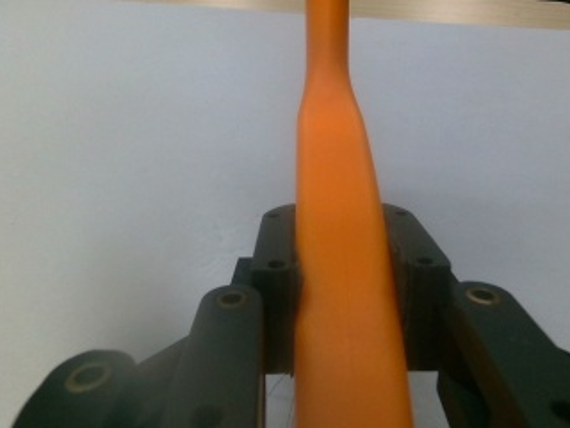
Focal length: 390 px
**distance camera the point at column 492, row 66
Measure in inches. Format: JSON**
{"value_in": 10.3}

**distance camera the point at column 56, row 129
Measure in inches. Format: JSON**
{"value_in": 10.2}

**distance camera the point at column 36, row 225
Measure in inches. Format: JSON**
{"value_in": 8.2}

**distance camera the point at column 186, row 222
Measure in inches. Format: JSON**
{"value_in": 7.9}

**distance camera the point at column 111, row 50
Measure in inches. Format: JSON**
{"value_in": 12.5}

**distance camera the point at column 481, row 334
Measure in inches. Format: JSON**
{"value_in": 2.3}

